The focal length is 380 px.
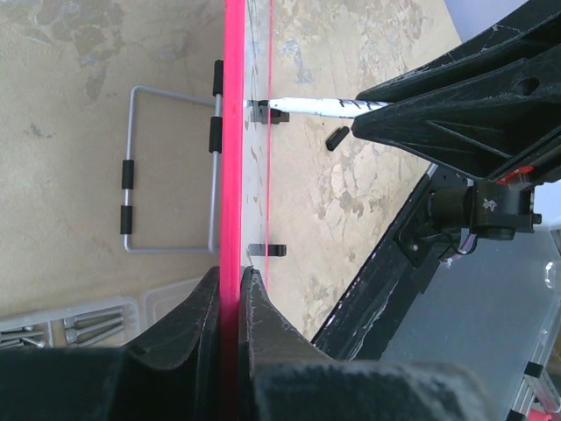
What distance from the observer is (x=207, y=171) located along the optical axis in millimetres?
384

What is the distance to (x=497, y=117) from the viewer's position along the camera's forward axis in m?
0.19

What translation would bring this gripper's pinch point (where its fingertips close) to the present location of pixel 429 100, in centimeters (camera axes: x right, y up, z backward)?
(9.0, 7.9, -4.0)

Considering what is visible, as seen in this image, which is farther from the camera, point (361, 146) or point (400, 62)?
point (400, 62)

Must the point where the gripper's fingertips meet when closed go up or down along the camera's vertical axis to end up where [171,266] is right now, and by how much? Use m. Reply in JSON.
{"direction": "down", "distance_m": 0.029}

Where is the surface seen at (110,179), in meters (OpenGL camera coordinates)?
(-0.152, 0.028, -0.327)

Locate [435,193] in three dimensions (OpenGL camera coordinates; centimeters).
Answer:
(23.7, 2.6, -59.7)

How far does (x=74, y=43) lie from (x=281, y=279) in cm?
31.6

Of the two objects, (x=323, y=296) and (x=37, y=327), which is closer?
(x=37, y=327)

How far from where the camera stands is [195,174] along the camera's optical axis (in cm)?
37.6

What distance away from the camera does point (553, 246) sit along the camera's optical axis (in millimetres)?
896

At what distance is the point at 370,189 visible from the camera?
0.54 meters

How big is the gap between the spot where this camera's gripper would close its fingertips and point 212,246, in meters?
0.24

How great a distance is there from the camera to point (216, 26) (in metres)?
0.39

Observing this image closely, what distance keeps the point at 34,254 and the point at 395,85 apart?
29.3 centimetres

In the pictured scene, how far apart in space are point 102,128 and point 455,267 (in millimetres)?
583

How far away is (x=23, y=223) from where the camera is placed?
0.939ft

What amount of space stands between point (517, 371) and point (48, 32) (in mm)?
959

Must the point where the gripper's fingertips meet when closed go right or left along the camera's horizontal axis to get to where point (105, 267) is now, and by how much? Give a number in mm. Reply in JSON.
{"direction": "left", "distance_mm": 137}

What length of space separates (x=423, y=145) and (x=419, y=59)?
0.46 m

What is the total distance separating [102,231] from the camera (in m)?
0.32

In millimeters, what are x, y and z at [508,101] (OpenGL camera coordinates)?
(98, 47, -168)

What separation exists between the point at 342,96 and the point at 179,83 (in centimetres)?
22.8

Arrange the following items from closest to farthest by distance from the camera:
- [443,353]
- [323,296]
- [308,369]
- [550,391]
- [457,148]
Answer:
[308,369] → [457,148] → [323,296] → [443,353] → [550,391]

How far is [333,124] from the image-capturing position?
19.47 inches

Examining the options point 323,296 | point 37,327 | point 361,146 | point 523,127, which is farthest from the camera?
point 361,146

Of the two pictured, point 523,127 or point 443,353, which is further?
point 443,353
